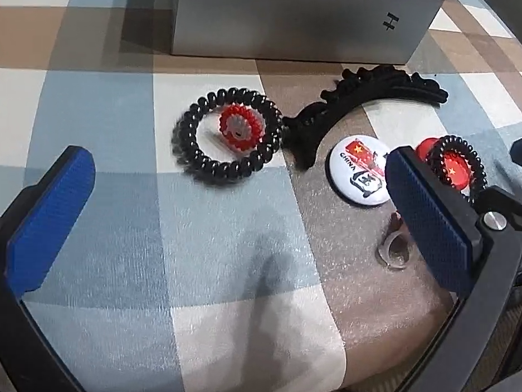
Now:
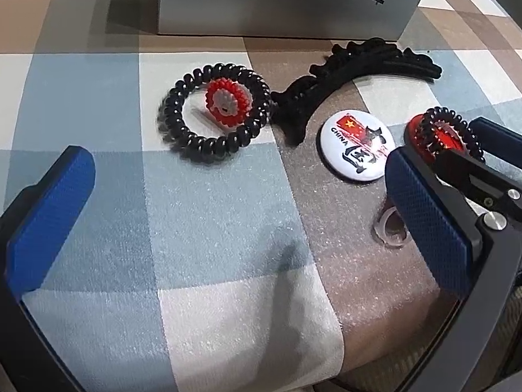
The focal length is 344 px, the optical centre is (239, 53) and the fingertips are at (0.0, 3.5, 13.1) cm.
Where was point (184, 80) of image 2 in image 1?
[198, 103]
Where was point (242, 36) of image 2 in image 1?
[254, 58]
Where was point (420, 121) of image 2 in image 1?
[429, 148]
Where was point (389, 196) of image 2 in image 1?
[392, 216]
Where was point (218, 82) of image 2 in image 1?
[232, 107]
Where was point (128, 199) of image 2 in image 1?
[142, 219]
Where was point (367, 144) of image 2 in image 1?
[374, 169]
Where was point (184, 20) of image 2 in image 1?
[198, 42]
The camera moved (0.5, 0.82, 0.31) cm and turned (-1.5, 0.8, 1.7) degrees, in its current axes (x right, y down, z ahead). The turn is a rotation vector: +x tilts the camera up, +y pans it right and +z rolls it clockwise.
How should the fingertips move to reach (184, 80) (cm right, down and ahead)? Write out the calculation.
Match in image 1: (198, 103)
Lens distortion: small
With the camera's turn undone = (198, 103) rotated by (1.5, -0.8, -1.7) degrees = (195, 95)
Shift in y = 95 − 80 = 15 px
Pixels from centre = 95 − 53 = 42 px
Depth = (focal length × move down − pixels from centre × move ahead) ÷ shift = (344 × 0.82 − 42 × 0.31) ÷ 15 = (282.08 − 13.02) ÷ 15 = 269.06 ÷ 15 = 17.9 cm
Right of the camera = (x − centre x) × depth ÷ focal length = (184 − 239) × 17.9 ÷ 344 = -2.9 cm
Down from the camera = (y − centre y) × depth ÷ focal length = (80 − 53) × 17.9 ÷ 344 = 1.4 cm
Offset = (right, down, depth) − fingertips = (-2.9, 1.4, 17.9) − (0.0, 3.5, 13.1) = (-2.9, -2.1, 4.8) cm
Would the fingertips close on that exact spot? no
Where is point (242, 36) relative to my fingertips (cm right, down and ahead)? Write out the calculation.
Match in image 1: (254, 58)
Lens distortion: small
With the camera's turn undone = (254, 58) rotated by (1.5, -0.8, -1.7) degrees = (249, 49)
Shift in y = 49 − 36 = 13 px
Pixels from centre = 49 − 53 = -4 px
Depth = (focal length × move down − pixels from centre × move ahead) ÷ shift = (344 × 0.82 − (-4) × 0.31) ÷ 13 = (282.08 − (-1.24)) ÷ 13 = 283.32 ÷ 13 = 21.8 cm
Right of the camera = (x − centre x) × depth ÷ focal length = (242 − 239) × 21.8 ÷ 344 = 0.2 cm
Down from the camera = (y − centre y) × depth ÷ focal length = (36 − 53) × 21.8 ÷ 344 = -1.1 cm
Offset = (right, down, depth) − fingertips = (0.2, -1.1, 21.8) − (0.0, 3.5, 13.1) = (0.2, -4.6, 8.7) cm
Would the fingertips close on that exact spot? no
